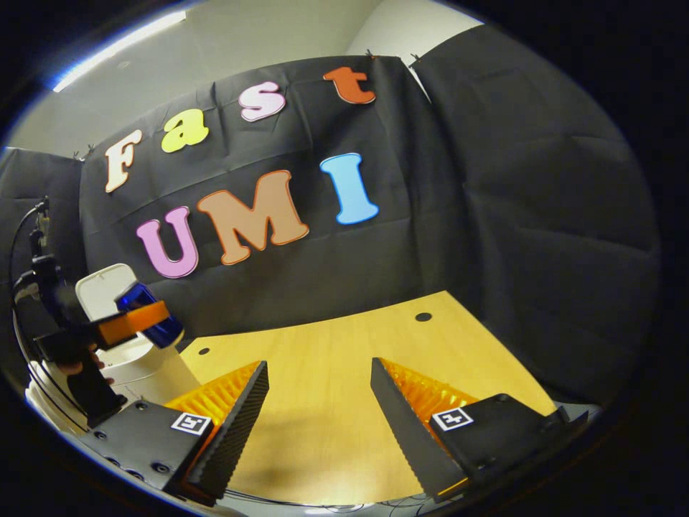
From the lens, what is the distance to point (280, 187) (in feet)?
2.569

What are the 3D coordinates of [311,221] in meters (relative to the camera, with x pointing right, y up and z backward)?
(-0.114, 0.150, -0.822)

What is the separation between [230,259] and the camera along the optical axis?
0.819 metres

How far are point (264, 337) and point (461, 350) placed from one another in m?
0.702

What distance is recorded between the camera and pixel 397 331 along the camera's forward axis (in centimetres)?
69.5

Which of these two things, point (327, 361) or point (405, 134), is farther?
point (405, 134)

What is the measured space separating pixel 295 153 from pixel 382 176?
1.056ft

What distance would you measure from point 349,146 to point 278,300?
713 millimetres

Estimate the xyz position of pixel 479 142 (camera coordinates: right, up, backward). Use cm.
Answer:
(50.9, 49.1, -66.8)

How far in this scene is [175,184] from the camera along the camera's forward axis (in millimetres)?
724

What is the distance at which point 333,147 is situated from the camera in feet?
2.538

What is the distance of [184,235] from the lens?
77.6 cm

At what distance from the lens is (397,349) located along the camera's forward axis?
1.965 ft

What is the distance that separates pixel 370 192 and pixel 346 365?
0.647 m

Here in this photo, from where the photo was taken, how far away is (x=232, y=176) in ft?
2.466

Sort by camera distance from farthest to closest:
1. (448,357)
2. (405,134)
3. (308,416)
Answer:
(405,134)
(448,357)
(308,416)

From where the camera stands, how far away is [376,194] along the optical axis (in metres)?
0.823

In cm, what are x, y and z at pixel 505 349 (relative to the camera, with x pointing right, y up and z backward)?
(41.7, -23.8, -45.1)

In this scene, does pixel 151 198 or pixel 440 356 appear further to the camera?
pixel 151 198

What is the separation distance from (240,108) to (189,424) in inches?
41.15

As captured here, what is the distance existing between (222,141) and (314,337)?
0.902 metres

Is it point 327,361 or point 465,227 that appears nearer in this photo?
point 327,361

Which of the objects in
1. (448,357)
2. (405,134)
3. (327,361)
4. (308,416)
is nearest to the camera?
(308,416)
